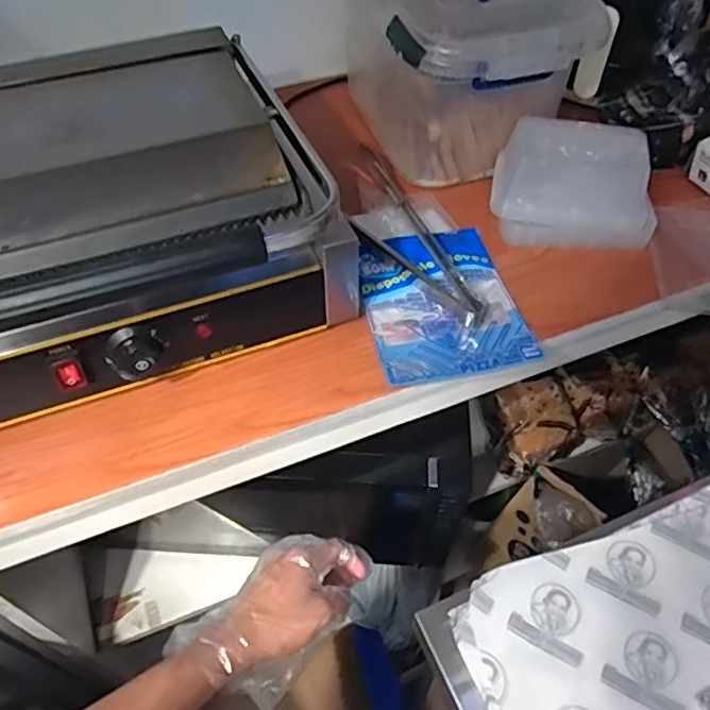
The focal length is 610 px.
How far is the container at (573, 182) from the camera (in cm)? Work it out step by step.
Edge pixels: (491, 182), (649, 182)
Actual size ≈ 18.0 cm
Size in the image = 649 - 491 = 158 px
Depth = focal length * actual size / size in the image = 610 * 18.0 / 158 = 69.5 cm
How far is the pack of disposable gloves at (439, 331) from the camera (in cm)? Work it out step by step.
Edge pixels: (370, 328), (512, 299)
Actual size ≈ 15.6 cm
Size in the image = sqrt((512 - 370)^2 + (328 - 299)^2) = 145 px
Depth = focal length * actual size / size in the image = 610 * 15.6 / 145 = 65.6 cm
